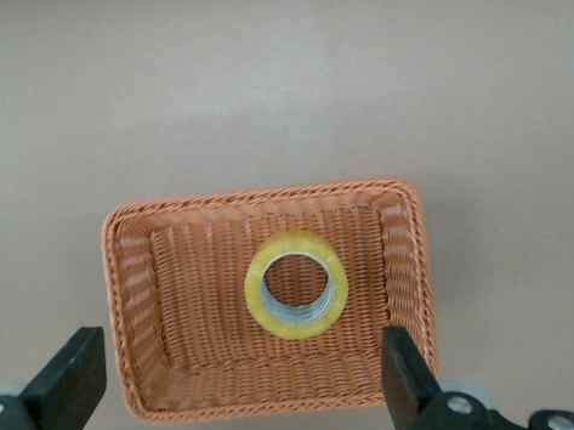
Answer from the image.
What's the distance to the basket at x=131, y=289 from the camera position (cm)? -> Close to 52.6 centimetres.
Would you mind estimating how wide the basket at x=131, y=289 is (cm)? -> The basket at x=131, y=289: about 24.1 centimetres.
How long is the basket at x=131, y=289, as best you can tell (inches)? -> 13.6 inches, roughly.
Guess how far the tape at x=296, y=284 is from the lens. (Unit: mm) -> The tape at x=296, y=284 sits about 560 millimetres away.
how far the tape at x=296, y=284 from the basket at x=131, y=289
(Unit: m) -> 0.190 metres
